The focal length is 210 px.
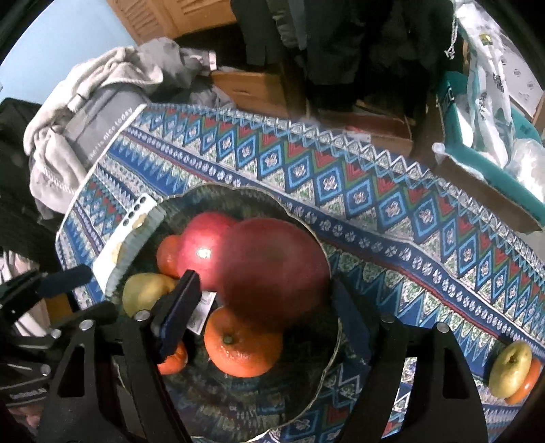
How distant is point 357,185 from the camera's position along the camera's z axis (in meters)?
0.20

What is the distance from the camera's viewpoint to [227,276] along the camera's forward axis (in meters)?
0.12

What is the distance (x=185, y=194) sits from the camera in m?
0.21

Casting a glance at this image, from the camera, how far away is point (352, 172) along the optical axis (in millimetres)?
200

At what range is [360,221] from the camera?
0.599ft

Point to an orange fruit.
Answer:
[529,383]

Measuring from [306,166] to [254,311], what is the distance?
0.16 meters

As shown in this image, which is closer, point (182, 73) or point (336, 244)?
point (336, 244)

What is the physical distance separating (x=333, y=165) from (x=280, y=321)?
0.16m

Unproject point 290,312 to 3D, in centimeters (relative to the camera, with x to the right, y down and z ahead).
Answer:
(1.5, 5.1, 11.0)

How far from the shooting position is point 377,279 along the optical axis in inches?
5.83

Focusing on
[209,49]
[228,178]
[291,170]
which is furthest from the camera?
[209,49]

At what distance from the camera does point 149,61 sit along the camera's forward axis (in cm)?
39.4

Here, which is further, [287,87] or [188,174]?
[287,87]

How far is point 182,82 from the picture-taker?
22.23 inches

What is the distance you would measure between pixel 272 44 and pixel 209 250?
462 millimetres

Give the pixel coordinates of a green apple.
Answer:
[511, 369]

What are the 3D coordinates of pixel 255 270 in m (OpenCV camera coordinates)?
(-0.004, 0.026, 0.109)

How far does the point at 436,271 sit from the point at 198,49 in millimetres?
961
